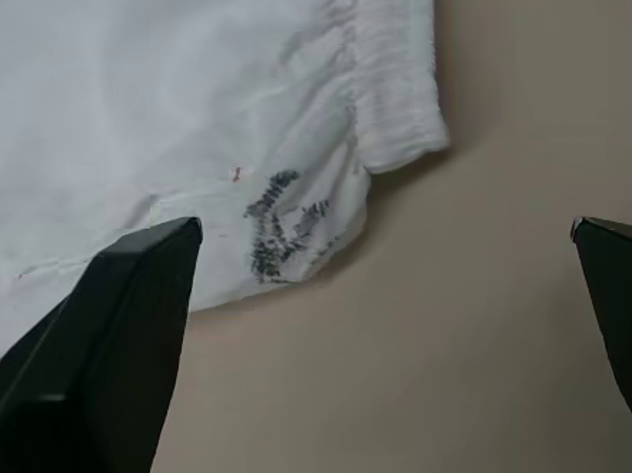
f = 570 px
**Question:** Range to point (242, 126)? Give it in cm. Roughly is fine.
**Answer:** The camera is 19 cm from point (242, 126).

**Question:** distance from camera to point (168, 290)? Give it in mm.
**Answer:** 84 mm.

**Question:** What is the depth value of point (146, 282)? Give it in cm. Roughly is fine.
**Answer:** The camera is 7 cm from point (146, 282).

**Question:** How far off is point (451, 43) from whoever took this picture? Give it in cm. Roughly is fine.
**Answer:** The camera is 17 cm from point (451, 43).

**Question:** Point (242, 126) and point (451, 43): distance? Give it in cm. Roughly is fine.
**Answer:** I'd say 7 cm.

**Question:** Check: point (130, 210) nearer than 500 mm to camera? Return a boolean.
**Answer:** True

